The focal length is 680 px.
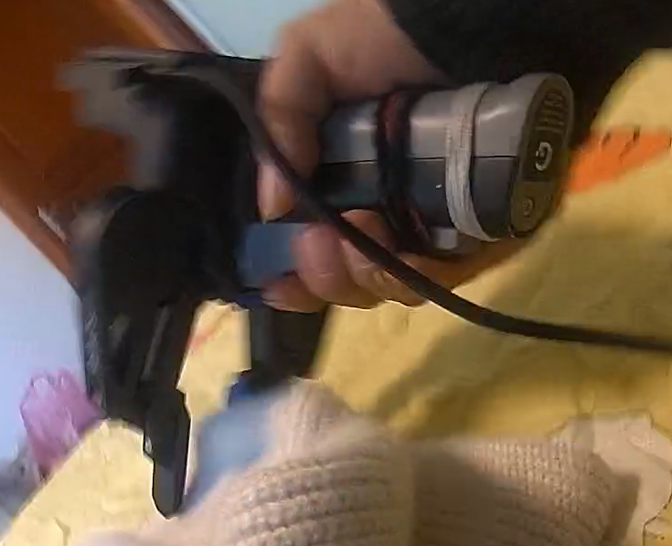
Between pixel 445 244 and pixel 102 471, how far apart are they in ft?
1.600

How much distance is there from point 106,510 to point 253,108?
1.266ft

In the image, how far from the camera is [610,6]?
16.2 cm

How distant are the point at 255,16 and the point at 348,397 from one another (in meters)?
1.161

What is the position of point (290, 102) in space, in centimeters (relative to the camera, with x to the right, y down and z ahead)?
(-1.2, -4.7, 18.5)

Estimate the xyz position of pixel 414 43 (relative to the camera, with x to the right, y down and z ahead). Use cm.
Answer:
(2.1, -6.2, 17.7)

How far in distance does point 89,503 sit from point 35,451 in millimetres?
1655

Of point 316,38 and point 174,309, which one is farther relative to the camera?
point 174,309

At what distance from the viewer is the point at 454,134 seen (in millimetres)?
165

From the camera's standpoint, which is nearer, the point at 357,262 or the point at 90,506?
the point at 357,262

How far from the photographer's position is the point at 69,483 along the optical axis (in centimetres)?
62.4

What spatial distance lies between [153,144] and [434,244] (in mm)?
93

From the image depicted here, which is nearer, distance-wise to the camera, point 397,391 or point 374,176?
point 374,176

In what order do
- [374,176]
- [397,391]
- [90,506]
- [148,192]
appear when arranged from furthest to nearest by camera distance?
[90,506] > [397,391] > [148,192] > [374,176]

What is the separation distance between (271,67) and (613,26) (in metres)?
0.095

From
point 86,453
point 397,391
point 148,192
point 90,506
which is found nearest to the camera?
point 148,192

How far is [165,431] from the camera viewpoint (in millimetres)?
231

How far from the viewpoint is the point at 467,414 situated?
0.840ft

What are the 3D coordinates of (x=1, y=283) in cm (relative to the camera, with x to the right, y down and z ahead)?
(-117.0, -0.3, 221.1)

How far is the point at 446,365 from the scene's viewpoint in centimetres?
29.9

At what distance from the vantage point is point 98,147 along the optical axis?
243.5cm

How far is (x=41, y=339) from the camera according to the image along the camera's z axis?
2.250 metres

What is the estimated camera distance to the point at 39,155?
2.323m
